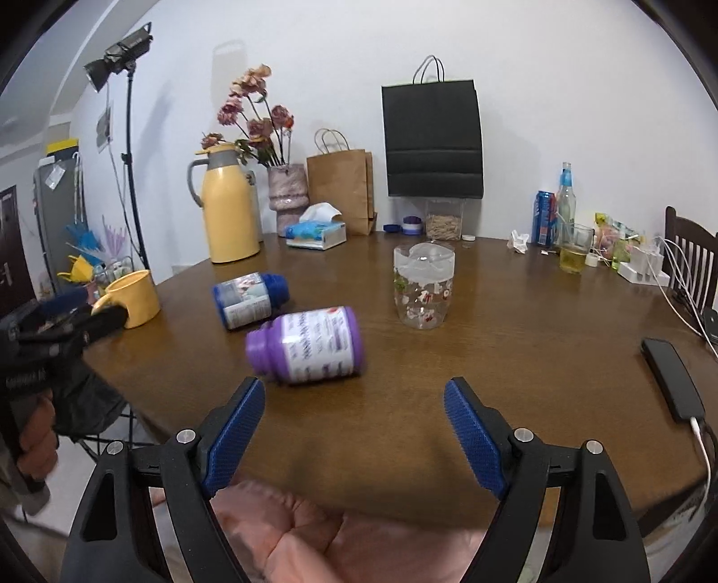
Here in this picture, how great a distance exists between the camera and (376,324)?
0.34 meters

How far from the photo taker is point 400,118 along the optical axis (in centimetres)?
58.8

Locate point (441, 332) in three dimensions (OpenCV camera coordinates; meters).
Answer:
(0.103, 0.034, 0.319)

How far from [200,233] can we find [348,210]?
78.4cm

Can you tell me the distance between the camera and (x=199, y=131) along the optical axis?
2.924ft

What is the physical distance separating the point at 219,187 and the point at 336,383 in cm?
57.2

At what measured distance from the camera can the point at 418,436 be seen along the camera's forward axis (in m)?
0.19

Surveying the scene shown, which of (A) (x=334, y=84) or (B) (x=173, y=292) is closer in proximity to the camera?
(B) (x=173, y=292)

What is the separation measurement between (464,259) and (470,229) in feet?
0.85

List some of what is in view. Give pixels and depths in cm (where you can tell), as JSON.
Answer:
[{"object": "round wooden table", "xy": [515, 358], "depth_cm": 26.0}, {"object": "purple bottle", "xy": [308, 345], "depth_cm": 22.7}, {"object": "phone", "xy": [672, 378]}, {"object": "blue-capped bottle", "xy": [250, 299], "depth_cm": 33.0}, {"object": "clear plastic cup", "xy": [424, 289]}, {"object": "yellow mug", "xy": [132, 299], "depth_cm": 35.0}]

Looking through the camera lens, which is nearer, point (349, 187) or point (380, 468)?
point (380, 468)

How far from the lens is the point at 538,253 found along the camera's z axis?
0.60 metres

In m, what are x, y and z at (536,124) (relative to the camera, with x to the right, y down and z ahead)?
(0.525, -0.519, 0.541)

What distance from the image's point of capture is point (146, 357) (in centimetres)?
29.2

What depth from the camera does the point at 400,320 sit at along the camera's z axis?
0.34 meters

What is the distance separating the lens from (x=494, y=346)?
0.928 ft

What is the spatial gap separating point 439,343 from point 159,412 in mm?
311

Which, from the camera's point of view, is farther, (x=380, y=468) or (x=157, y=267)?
(x=157, y=267)
